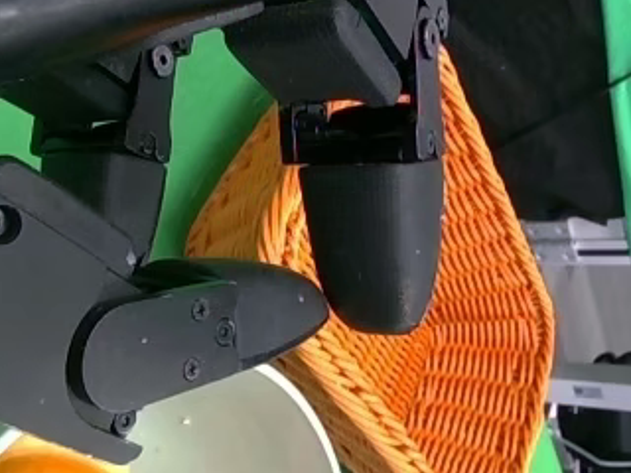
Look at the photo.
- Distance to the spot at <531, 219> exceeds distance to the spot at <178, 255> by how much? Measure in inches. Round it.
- 26 inches.
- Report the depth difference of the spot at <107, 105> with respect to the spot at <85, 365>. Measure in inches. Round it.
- 1 inch.
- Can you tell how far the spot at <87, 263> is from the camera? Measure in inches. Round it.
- 4 inches.
